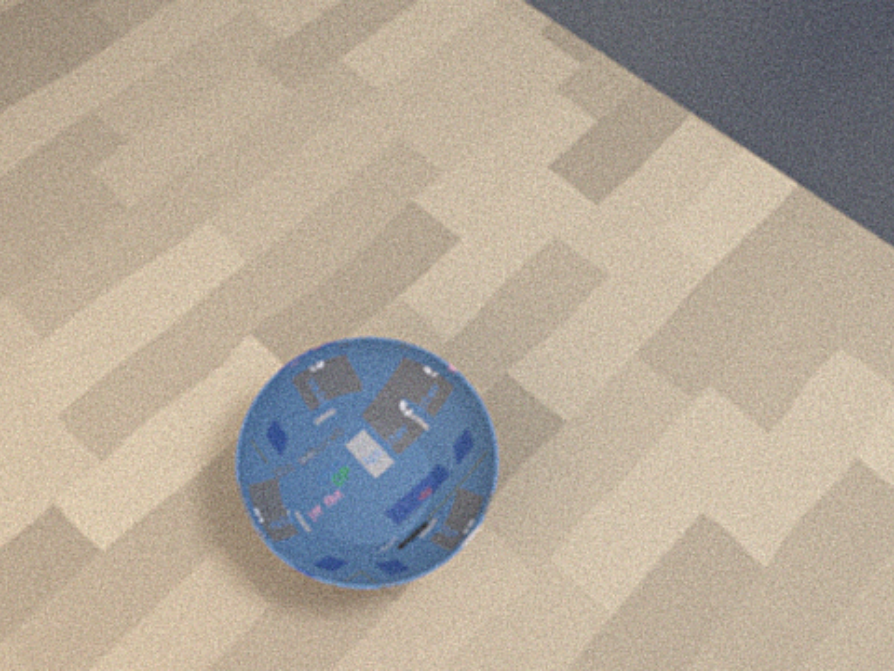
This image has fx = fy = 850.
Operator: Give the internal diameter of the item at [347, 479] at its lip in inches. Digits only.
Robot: 4.6
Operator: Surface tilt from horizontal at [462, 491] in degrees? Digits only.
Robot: 51
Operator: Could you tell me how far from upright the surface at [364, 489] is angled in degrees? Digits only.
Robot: 90
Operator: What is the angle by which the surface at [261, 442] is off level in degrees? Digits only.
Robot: 59
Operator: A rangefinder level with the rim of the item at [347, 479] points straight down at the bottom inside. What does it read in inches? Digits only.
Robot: 1.6
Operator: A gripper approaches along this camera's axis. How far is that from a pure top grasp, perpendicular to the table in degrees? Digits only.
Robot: 27
